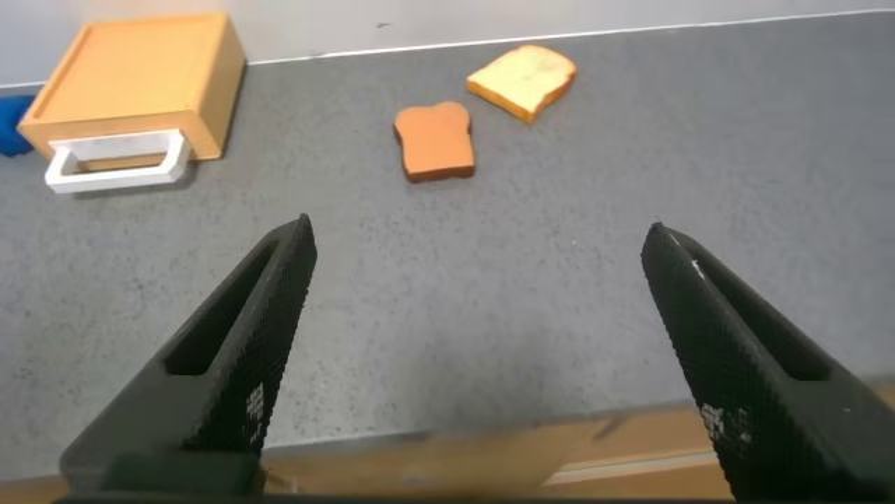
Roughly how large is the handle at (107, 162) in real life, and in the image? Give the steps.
True span ≈ 15.4 cm
Edges: (48, 168), (187, 154)
Span in pixels = √((187 - 48)² + (168 - 154)²) = 140 px
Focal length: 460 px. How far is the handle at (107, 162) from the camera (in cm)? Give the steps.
Distance = focal length · true span / span in pixels = 460 · 15.4 / 140 = 50.6 cm
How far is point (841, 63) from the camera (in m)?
0.64
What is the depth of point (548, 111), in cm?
60.0
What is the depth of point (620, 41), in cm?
68.6
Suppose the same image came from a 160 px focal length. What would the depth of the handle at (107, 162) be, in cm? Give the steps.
Distance = focal length · true span / span in pixels = 160 · 15.4 / 140 = 17.6 cm
